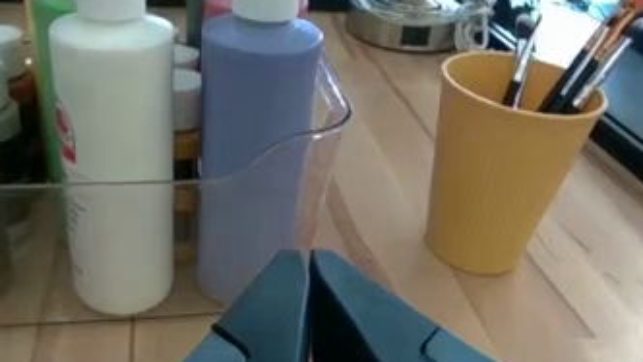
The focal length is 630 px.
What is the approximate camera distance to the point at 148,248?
0.893 ft

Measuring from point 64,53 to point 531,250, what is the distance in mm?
289

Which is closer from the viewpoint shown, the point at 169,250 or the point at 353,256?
the point at 169,250

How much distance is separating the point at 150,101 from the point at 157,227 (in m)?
0.058

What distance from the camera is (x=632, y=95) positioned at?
2955 mm

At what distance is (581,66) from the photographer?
0.334 meters

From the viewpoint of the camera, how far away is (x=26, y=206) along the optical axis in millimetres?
242

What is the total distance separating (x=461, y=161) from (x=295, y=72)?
120mm

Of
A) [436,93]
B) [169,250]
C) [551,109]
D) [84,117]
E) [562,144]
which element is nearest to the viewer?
[84,117]

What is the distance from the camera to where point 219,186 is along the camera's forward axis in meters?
0.259

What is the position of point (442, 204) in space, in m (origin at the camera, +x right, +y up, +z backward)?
(0.065, -0.013, -0.352)

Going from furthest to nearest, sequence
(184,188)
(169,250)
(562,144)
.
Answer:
(562,144) > (169,250) > (184,188)

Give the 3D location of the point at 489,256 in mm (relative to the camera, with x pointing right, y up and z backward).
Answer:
(91, -42, -358)

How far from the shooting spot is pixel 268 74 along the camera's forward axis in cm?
24.2

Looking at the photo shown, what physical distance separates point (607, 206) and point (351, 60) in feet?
0.917

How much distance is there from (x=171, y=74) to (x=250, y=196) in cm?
6.0

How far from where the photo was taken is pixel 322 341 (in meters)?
0.092

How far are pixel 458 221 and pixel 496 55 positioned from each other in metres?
0.095

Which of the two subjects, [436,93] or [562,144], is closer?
[562,144]

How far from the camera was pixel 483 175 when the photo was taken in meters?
0.325

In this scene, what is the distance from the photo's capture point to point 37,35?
279 millimetres

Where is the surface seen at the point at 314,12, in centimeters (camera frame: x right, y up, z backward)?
(-1.0, 20.0, -74.3)
